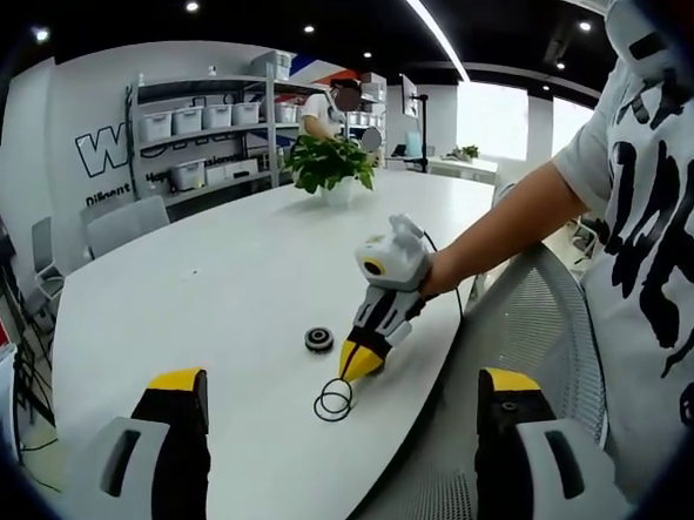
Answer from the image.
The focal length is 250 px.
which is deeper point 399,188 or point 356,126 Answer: Point 356,126
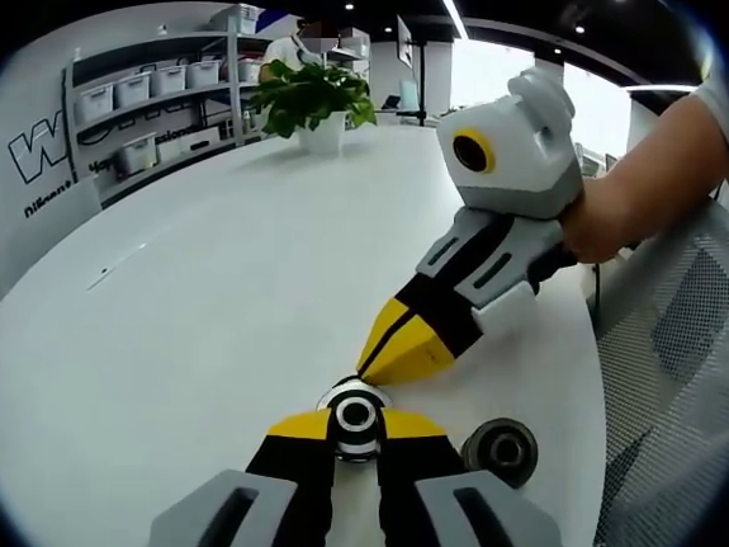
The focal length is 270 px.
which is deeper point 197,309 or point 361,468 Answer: Point 197,309
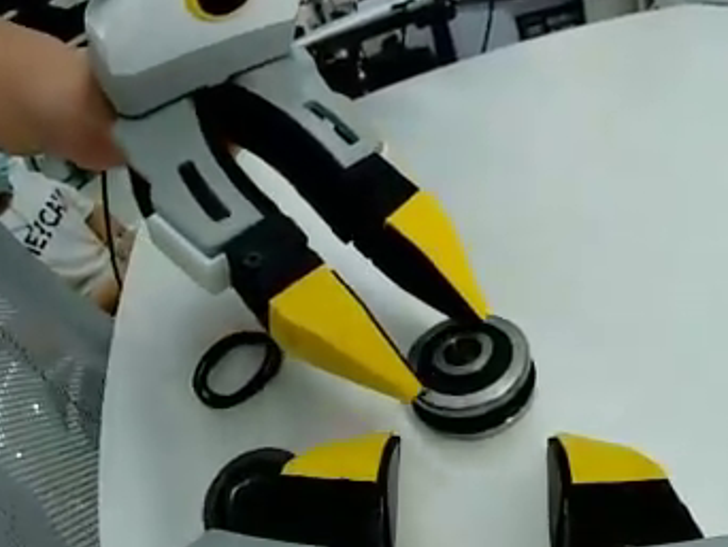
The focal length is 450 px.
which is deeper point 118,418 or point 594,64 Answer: Point 594,64
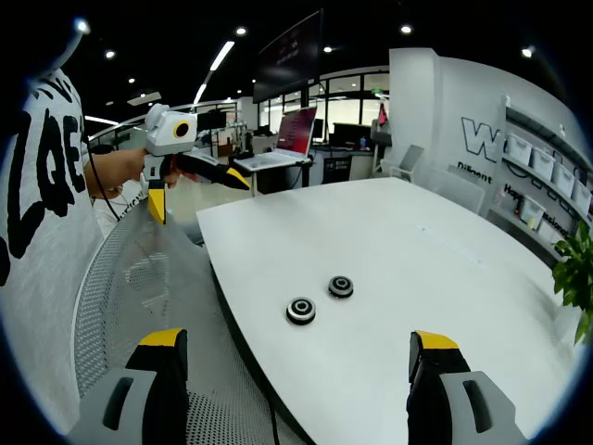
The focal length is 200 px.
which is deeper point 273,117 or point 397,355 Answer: Point 273,117
